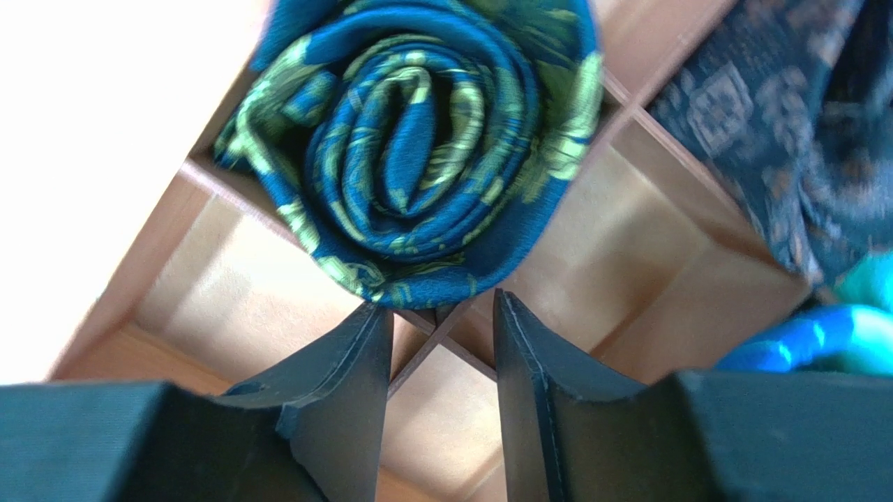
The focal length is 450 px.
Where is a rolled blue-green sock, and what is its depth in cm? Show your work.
Position in the image: (420, 137)
Opposite edges: (213, 154), (582, 154)
Span in pixels = 582 − 213 = 369 px
True span ≈ 9.8 cm
Distance from the camera = focal length × true span / span in pixels = 450 × 9.8 / 369 = 12.0 cm
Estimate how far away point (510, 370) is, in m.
0.091
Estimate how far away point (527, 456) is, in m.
0.075
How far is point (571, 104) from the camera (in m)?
0.106
